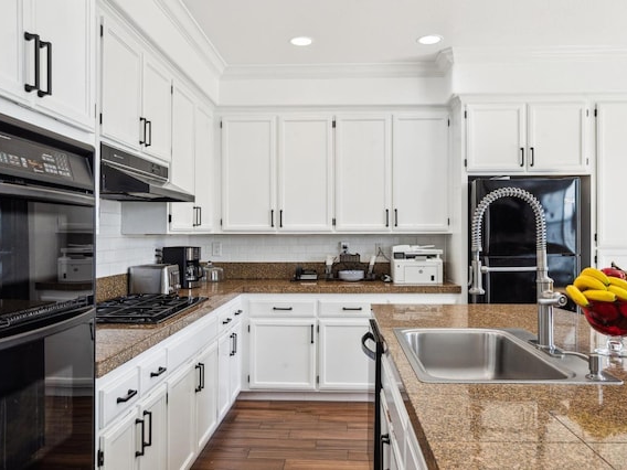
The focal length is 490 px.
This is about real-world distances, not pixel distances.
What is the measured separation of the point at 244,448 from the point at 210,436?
0.75ft

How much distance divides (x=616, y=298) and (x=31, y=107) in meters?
1.68

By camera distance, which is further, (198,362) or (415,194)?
(415,194)

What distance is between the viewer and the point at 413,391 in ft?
3.92

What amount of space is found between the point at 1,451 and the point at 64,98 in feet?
2.87

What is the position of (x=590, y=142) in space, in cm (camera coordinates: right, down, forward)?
(207, -69, 366)

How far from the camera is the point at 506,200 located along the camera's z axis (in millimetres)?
3416

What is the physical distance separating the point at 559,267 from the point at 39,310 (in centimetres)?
330

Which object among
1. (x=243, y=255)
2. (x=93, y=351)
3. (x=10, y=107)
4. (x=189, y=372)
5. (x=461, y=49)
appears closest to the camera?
(x=10, y=107)

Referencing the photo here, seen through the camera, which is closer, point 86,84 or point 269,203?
point 86,84

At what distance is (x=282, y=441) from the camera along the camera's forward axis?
3060 millimetres

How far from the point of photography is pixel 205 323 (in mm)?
2756

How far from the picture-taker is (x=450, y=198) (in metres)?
3.90

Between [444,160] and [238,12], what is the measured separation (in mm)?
1922

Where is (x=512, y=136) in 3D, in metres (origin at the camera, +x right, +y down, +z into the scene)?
(1.49, -0.74, 3.67)

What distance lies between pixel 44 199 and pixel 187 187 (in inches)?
90.2

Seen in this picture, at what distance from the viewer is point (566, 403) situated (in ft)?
3.59

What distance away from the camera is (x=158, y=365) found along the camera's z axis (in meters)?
2.06

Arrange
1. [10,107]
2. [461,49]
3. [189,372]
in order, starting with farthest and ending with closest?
[461,49] > [189,372] > [10,107]

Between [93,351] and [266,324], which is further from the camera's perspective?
[266,324]

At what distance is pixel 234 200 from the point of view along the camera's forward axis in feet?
13.3

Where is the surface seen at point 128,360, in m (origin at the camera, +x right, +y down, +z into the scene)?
(-0.65, 0.44, 1.75)

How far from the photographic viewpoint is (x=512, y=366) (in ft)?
5.74
